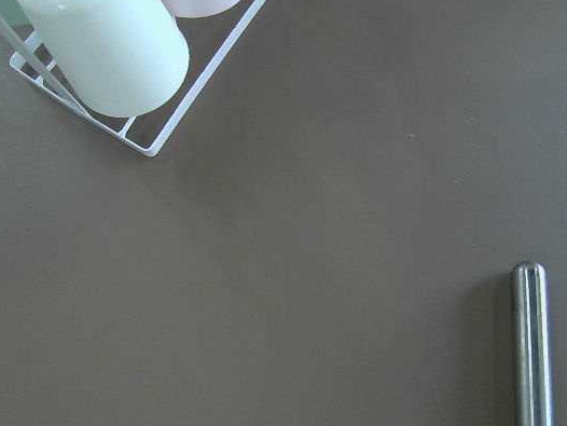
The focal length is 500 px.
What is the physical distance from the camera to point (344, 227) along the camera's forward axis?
0.383 meters

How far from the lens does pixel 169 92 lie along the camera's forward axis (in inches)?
12.12

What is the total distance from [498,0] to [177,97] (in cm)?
28.2

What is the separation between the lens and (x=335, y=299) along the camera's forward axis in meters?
0.371

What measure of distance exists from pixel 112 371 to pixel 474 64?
37.1cm

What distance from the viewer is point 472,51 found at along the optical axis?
416 mm

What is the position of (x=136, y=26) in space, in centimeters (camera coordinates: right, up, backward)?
(-7.6, 9.7, -26.6)

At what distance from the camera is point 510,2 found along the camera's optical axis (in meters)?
0.426

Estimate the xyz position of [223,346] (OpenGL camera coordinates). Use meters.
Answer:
(-0.044, -0.098, -0.364)

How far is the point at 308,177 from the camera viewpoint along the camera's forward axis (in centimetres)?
39.2

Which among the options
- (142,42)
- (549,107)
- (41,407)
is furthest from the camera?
(549,107)

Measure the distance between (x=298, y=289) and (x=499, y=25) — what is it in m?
0.279

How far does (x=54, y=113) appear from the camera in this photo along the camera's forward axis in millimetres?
402

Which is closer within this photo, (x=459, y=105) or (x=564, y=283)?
(x=564, y=283)

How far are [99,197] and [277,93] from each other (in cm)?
16.1

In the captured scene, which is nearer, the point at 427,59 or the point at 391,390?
the point at 391,390

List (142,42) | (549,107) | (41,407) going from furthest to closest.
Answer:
(549,107) > (41,407) > (142,42)

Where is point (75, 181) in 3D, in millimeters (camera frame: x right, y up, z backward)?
(-159, 24, -391)

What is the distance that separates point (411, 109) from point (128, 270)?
0.253 meters

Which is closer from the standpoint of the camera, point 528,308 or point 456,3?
point 528,308

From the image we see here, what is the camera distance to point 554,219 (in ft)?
1.262

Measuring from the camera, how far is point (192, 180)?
39.1 cm

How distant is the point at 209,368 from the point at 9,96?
26.5 centimetres
